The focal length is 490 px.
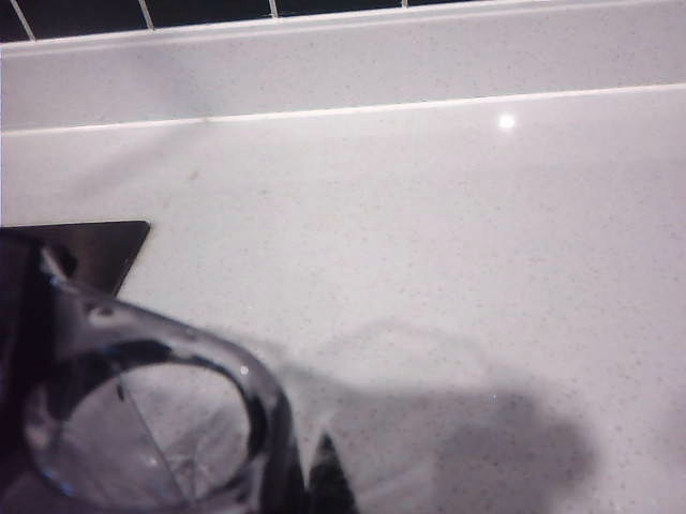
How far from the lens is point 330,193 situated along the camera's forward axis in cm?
25.6

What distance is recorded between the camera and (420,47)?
0.291 meters

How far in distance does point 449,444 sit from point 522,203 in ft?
0.424

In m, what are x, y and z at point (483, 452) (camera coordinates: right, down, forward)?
(0.041, 0.060, 0.148)

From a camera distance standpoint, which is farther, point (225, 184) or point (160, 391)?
point (225, 184)

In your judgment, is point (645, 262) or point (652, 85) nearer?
point (645, 262)

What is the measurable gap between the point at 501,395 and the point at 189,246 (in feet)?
0.506

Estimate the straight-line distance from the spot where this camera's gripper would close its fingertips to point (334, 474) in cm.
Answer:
5.9

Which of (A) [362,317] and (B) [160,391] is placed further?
(A) [362,317]

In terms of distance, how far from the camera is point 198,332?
0.191 meters

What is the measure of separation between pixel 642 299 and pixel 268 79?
9.38 inches

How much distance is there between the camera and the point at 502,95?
0.309 metres

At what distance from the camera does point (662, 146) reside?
259 millimetres

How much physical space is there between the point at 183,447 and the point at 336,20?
0.805 feet

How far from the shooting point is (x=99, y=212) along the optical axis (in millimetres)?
262

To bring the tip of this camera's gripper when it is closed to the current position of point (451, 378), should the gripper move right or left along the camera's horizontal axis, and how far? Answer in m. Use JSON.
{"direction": "right", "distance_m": 0.044}

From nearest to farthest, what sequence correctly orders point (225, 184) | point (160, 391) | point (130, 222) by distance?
point (160, 391), point (130, 222), point (225, 184)

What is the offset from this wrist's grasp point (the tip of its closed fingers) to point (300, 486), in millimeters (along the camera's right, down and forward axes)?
(-6, 32, 50)

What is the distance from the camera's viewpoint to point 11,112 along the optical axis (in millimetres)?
328

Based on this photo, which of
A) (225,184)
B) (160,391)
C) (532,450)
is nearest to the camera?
(532,450)

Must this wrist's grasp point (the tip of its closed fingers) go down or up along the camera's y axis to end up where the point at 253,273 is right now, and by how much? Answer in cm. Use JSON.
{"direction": "up", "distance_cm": 2.9}

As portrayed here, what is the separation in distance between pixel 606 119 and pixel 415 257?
160 millimetres

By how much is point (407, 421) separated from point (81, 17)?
0.997 feet

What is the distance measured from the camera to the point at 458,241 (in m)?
0.220

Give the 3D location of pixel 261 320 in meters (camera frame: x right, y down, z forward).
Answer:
(-0.035, 0.026, 0.195)

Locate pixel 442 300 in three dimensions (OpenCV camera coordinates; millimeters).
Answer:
(37, 18, 194)

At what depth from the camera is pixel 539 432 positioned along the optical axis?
0.151 metres
